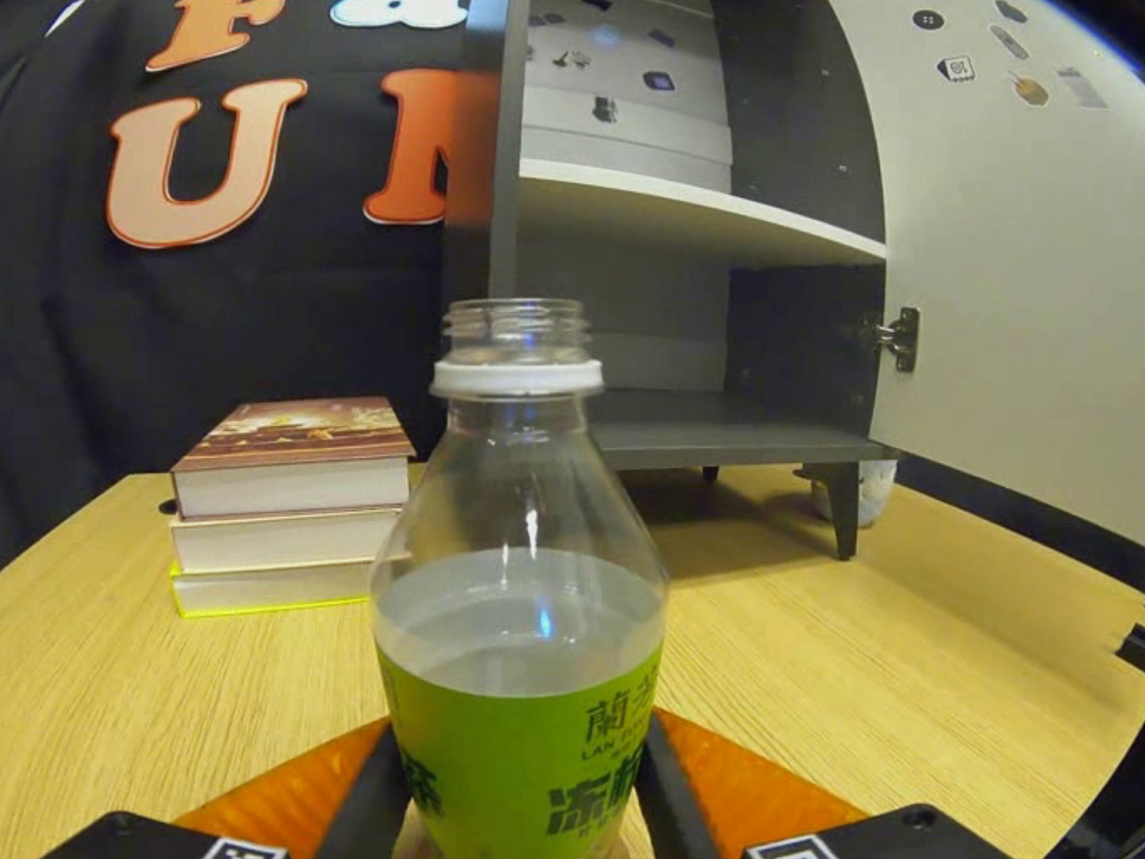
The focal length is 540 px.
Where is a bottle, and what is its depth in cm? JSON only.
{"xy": [518, 569], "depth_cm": 9.3}
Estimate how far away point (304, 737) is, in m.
0.228
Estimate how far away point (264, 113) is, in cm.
54.0
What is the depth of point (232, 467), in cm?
30.6
